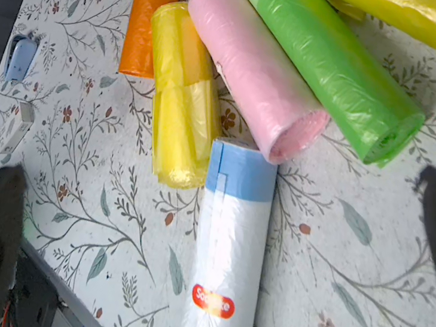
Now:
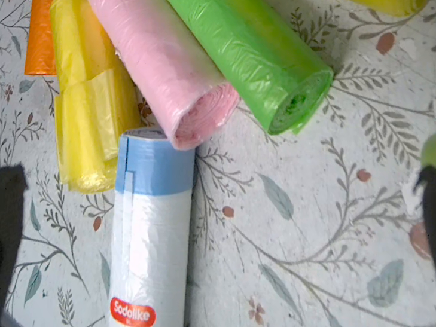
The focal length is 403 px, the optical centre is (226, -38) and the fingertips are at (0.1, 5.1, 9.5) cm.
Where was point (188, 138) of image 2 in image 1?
[276, 154]
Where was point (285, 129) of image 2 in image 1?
[372, 161]
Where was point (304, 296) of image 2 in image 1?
[376, 319]
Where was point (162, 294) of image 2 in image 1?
[242, 291]
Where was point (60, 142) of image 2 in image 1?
[153, 136]
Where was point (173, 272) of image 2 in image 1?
[252, 273]
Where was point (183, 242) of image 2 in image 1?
[261, 248]
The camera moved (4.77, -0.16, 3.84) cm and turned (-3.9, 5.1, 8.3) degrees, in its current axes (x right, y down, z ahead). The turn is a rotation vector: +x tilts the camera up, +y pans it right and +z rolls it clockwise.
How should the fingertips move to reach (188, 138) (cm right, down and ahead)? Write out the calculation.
Match in image 1: (276, 154)
Lens distortion: small
Without the rotation = (276, 154) rotated by (3.9, -5.1, -8.3) degrees = (263, 114)
Shift in x = 263 - 188 = 75 px
Pixels from centre = 263 - 226 = 37 px
Depth = (focal length * move right - pixels from centre * move ahead) / shift = (403 * 4.77 - 37 * 3.84) / 75 = (1922.31 - 142.08) / 75 = 1780.23 / 75 = 23.7 cm
Right of the camera: about -2.2 cm
Down from the camera: about 9.7 cm
From the fingertips = (right, down, depth) - fingertips = (-2.2, 9.7, 23.7) - (0.1, 5.1, 9.5) = (-2.3, 4.6, 14.2) cm
Between the fingers? no
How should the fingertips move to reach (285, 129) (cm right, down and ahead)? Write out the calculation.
Match in image 1: (372, 161)
Lens distortion: small
Without the rotation = (372, 161) rotated by (3.9, -5.1, -8.3) degrees = (353, 104)
Shift in x = 353 - 285 = 68 px
Pixels from centre = 353 - 226 = 127 px
Depth = (focal length * move right - pixels from centre * move ahead) / shift = (403 * 4.77 - 127 * 3.84) / 68 = (1922.31 - 487.68) / 68 = 1434.63 / 68 = 21.1 cm
Right of the camera: about 3.1 cm
Down from the camera: about 8.1 cm
From the fingertips = (right, down, depth) - fingertips = (3.1, 8.1, 21.1) - (0.1, 5.1, 9.5) = (3.0, 3.0, 11.6) cm
Between the fingers? no
